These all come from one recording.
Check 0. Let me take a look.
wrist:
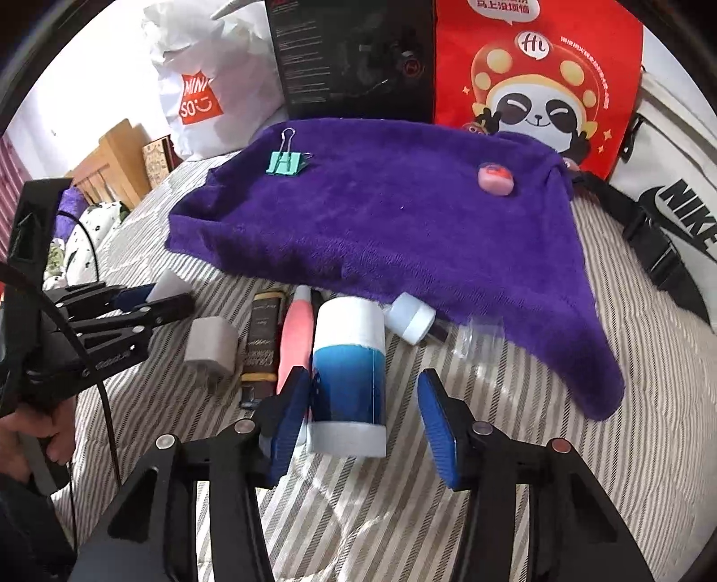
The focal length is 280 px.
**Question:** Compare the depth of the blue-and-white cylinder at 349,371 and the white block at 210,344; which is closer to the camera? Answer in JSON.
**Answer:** {"result": "blue-and-white cylinder"}

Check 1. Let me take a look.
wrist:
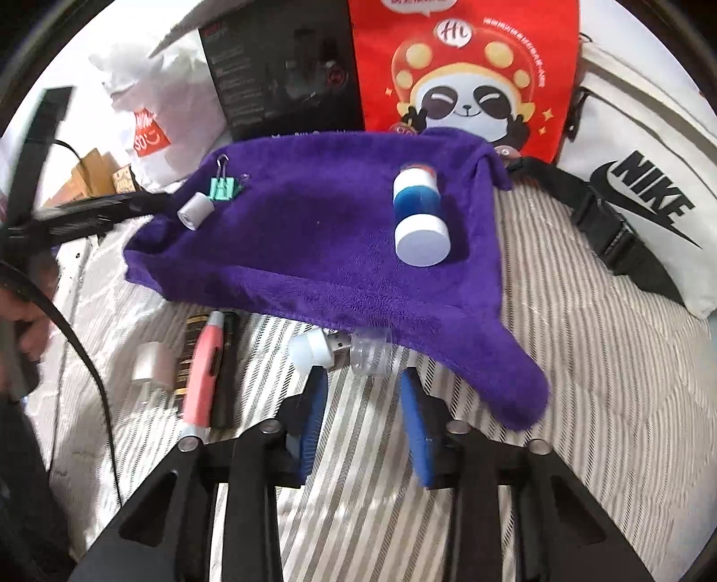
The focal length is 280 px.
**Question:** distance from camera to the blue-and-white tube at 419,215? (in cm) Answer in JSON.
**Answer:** {"result_cm": 16.4}

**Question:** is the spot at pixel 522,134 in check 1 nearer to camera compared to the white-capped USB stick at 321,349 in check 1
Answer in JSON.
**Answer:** {"result": false}

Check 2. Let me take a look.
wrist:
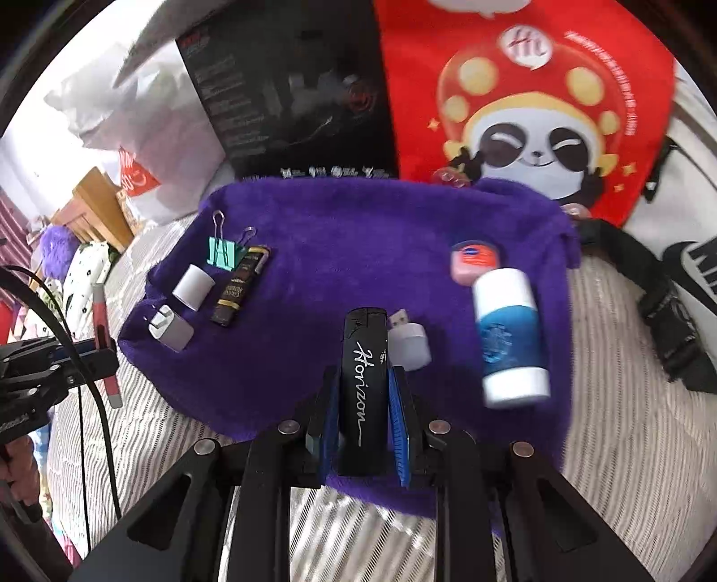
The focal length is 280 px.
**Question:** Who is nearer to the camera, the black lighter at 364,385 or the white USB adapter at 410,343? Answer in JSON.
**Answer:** {"result": "black lighter"}

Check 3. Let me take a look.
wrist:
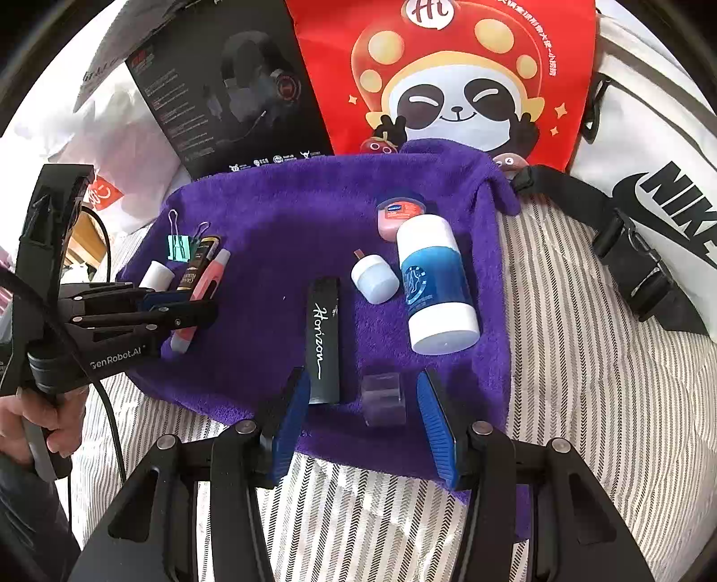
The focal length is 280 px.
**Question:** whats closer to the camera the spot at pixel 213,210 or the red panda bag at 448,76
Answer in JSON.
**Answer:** {"result": "red panda bag at 448,76"}

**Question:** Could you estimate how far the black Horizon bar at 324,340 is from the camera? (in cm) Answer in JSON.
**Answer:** {"result_cm": 15.3}

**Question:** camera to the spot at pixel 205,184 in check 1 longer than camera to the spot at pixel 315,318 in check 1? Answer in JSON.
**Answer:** {"result": true}

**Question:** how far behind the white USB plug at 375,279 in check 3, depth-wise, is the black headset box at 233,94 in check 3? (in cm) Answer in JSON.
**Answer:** {"result_cm": 3.3}

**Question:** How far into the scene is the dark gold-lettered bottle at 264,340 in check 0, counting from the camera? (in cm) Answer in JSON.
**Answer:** {"result_cm": 15.4}

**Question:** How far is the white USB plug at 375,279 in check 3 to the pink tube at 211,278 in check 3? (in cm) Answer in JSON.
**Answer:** {"result_cm": 12.8}

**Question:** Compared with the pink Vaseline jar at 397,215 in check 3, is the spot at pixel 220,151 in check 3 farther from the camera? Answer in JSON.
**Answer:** {"result": true}

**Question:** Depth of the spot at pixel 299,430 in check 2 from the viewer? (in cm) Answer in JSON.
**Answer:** {"result_cm": 7.7}

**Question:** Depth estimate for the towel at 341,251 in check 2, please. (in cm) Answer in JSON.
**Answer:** {"result_cm": 21.9}

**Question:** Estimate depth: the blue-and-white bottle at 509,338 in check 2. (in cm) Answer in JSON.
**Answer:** {"result_cm": 12.5}

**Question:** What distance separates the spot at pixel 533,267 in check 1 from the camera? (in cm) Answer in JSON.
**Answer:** {"result_cm": 18.3}

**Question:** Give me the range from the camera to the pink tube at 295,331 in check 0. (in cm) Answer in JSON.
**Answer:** {"result_cm": 14.2}

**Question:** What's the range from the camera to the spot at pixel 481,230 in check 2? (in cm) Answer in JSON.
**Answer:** {"result_cm": 19.2}

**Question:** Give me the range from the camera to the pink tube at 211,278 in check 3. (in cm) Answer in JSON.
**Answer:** {"result_cm": 18.8}

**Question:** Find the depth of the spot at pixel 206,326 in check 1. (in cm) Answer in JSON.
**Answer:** {"result_cm": 15.8}

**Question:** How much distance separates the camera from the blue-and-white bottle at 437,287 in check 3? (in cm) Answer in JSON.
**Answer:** {"result_cm": 13.0}

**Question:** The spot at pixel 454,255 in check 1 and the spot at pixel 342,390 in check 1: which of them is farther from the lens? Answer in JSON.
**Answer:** {"result": "spot at pixel 454,255 in check 1"}

